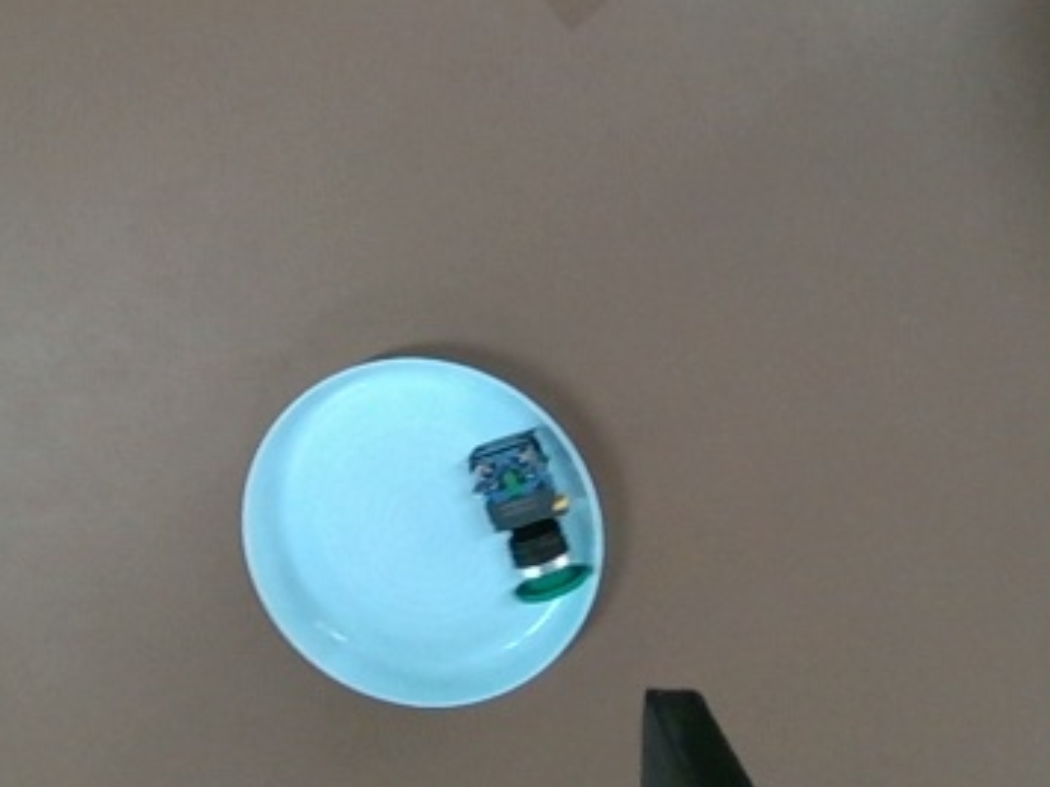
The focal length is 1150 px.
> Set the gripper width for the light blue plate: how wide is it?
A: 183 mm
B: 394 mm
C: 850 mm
A
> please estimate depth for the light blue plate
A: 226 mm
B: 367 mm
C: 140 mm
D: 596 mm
D
